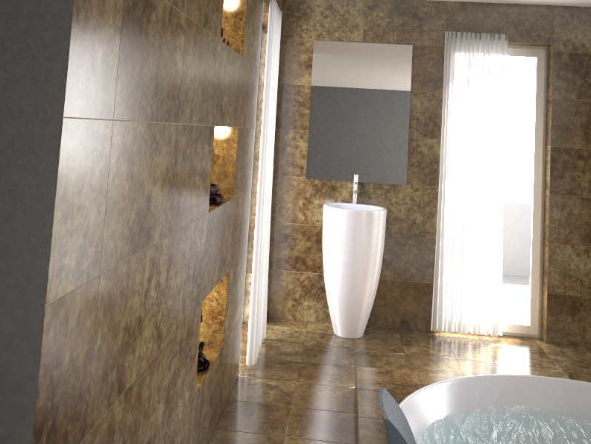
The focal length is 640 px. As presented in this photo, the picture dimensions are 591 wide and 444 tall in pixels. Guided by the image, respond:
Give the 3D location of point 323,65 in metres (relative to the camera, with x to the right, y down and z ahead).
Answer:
(0.22, -1.20, 4.91)

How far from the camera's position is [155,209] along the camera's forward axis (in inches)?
76.2

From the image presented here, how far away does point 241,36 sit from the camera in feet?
10.4

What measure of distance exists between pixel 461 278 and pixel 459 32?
183 cm

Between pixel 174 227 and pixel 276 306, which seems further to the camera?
pixel 276 306

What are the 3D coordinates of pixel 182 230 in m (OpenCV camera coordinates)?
(-0.39, 0.03, 2.30)

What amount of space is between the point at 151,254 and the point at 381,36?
11.3ft

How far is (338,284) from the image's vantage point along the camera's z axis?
4726 mm

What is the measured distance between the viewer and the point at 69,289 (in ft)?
4.54

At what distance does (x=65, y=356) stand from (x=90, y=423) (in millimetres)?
274

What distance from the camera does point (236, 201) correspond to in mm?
3395

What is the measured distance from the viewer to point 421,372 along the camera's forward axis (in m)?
3.92

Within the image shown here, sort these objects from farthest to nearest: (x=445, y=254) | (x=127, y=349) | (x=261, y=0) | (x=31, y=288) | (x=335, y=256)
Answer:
(x=445, y=254) → (x=335, y=256) → (x=261, y=0) → (x=127, y=349) → (x=31, y=288)

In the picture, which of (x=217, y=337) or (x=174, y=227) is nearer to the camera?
(x=174, y=227)

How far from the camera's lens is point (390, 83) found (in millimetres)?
4883

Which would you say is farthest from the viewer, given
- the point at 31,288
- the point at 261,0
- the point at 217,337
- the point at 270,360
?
the point at 270,360

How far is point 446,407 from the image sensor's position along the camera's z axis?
3.49 meters

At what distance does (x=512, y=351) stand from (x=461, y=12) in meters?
2.46

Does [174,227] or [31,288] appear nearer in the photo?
[31,288]

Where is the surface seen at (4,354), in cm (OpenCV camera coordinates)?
(-55, 24, 130)

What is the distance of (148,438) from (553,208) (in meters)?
3.72

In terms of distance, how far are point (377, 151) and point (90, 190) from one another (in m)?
3.73

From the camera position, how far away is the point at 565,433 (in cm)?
339
